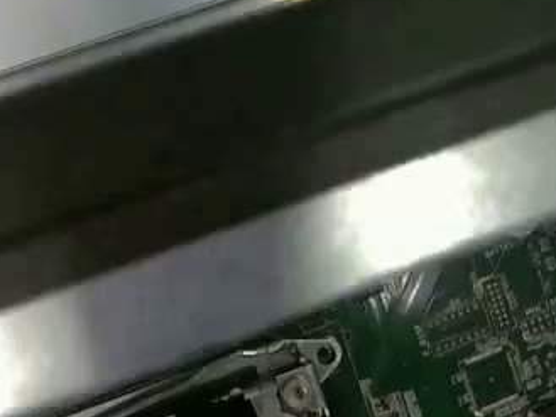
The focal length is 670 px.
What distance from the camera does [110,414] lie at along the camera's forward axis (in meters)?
0.186

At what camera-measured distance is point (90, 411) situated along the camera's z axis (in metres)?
0.186

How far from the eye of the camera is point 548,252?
0.721 ft

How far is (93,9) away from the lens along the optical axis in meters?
0.200

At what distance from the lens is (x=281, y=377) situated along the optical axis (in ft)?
0.637

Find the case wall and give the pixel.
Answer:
(144, 198)

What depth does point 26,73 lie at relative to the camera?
19.6cm

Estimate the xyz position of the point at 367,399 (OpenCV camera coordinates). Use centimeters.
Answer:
(2.6, 5.6, 20.7)

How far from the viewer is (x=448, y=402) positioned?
21.3 centimetres

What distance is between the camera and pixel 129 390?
0.620 ft
